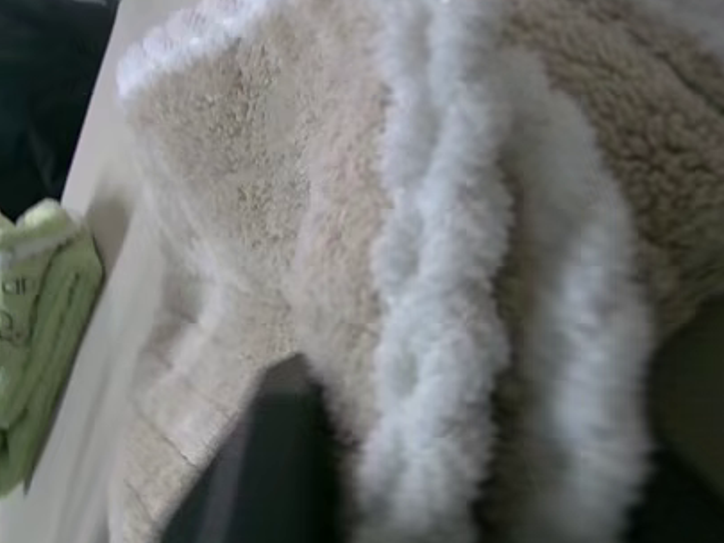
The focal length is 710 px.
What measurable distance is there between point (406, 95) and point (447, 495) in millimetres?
36

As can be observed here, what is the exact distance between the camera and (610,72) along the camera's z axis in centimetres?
6.8

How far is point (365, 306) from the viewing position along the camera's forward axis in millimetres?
66

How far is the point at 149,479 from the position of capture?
13.3 centimetres

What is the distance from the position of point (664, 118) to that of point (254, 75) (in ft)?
0.185

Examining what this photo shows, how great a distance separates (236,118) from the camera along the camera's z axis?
10.6 centimetres

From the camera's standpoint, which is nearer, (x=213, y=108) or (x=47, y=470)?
(x=213, y=108)

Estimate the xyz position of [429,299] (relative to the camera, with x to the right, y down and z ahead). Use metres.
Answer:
(0.006, 0.002, 0.061)

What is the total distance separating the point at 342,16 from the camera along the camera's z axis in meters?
0.079

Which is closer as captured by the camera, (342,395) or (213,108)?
(342,395)

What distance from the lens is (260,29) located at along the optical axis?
0.312 feet

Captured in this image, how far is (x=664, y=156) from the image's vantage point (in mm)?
66

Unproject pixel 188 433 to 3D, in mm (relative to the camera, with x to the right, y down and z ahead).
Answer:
(-32, 30, 130)

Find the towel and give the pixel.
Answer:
[496,134]

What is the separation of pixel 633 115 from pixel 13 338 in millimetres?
379

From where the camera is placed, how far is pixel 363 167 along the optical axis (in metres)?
0.069

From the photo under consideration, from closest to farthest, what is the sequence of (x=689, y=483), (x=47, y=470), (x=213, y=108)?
(x=689, y=483) < (x=213, y=108) < (x=47, y=470)

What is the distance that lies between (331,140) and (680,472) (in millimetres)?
48
